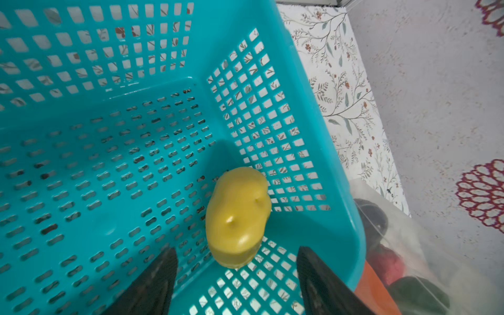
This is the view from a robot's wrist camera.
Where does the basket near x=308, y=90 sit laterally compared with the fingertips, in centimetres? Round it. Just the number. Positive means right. +6
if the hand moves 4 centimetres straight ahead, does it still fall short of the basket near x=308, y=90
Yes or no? Yes
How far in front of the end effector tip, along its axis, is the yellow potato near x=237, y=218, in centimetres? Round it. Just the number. 6
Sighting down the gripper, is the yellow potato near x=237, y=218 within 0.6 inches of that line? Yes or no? No
